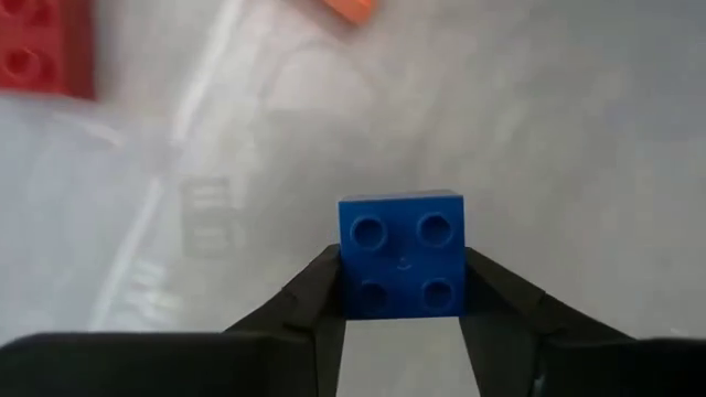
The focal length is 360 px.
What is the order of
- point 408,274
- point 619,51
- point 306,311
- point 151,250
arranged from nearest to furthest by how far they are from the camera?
1. point 306,311
2. point 408,274
3. point 151,250
4. point 619,51

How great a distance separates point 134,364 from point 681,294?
262 mm

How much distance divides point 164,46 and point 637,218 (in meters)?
0.232

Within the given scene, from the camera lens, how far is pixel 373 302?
0.290 ft

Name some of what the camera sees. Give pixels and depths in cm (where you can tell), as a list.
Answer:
- orange block [353,9]
- small square blue block [402,254]: 8.7 cm
- red block [45,50]: 10.6 cm

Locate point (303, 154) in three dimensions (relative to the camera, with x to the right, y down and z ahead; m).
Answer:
(-0.021, -0.019, 0.146)

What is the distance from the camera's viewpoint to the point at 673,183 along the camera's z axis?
0.184 m

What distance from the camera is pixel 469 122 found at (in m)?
0.157

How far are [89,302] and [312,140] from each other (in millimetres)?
110

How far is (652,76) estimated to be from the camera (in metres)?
0.171

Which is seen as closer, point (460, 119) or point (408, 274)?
point (408, 274)

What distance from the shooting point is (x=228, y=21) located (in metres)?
0.133

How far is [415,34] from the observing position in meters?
0.147

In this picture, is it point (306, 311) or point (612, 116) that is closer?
point (306, 311)

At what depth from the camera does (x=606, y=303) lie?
188 mm

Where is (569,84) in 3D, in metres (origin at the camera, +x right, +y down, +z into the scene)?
(0.099, -0.054, 0.163)

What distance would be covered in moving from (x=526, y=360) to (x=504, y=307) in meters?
0.010

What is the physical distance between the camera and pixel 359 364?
167 millimetres
